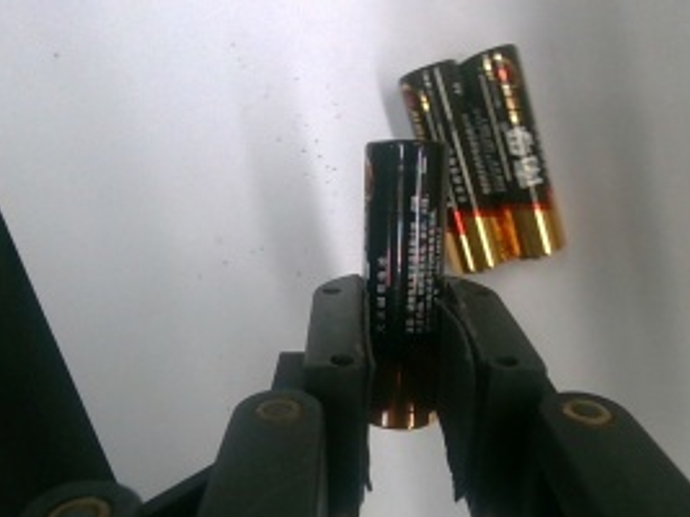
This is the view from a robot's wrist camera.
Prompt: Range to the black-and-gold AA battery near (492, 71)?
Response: 125mm.

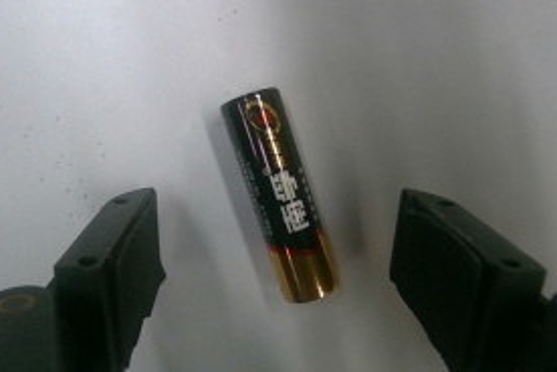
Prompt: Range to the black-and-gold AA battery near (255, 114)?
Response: 94mm.

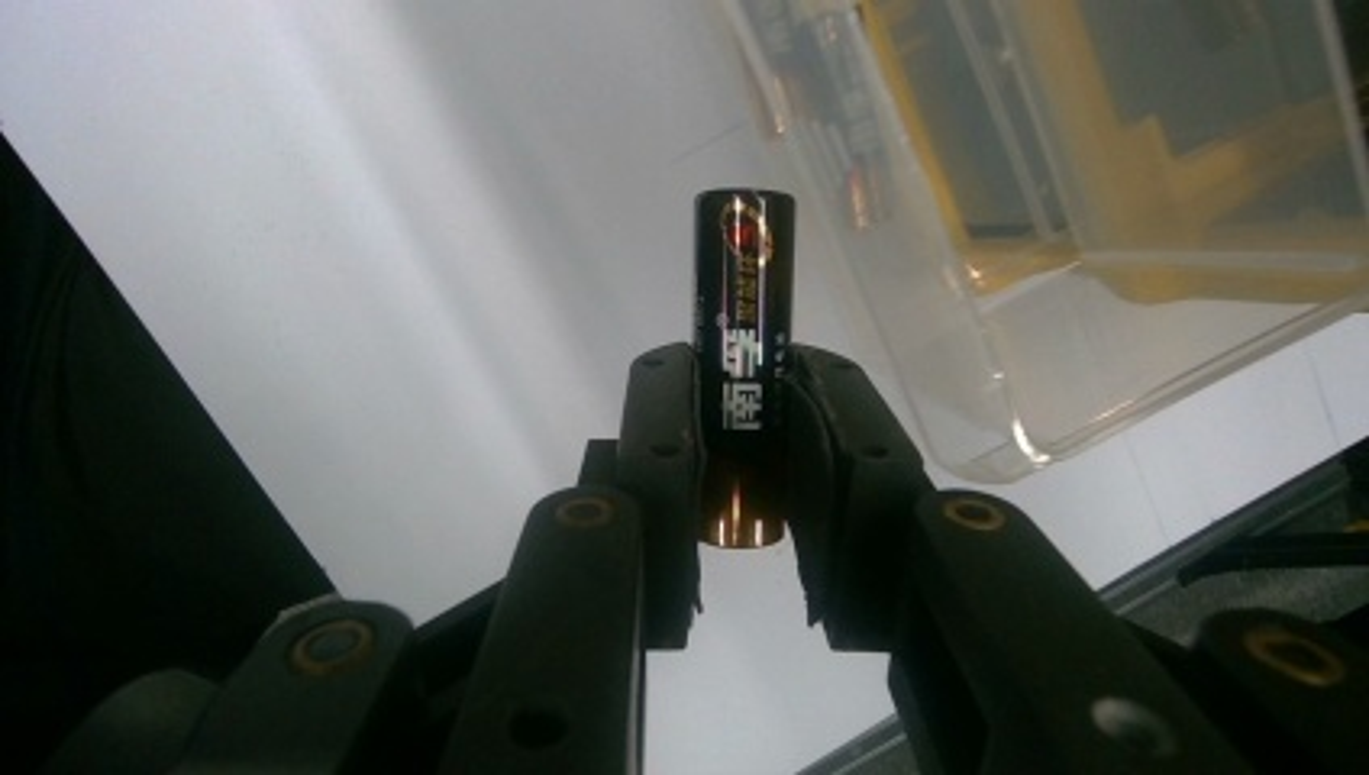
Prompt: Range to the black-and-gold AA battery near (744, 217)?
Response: 99mm.

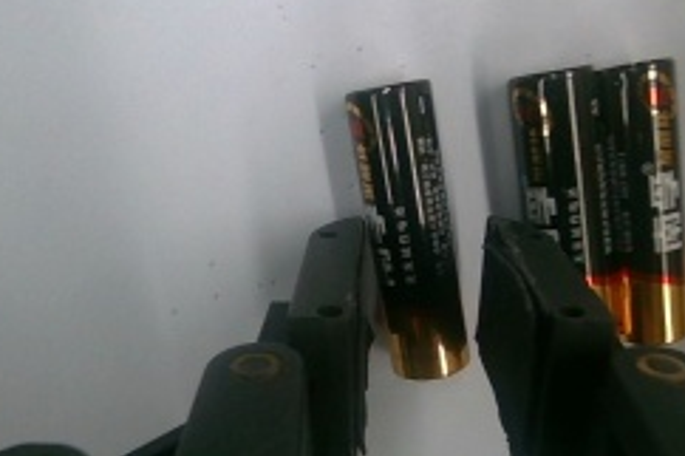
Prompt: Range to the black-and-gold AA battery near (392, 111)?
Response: 99mm.

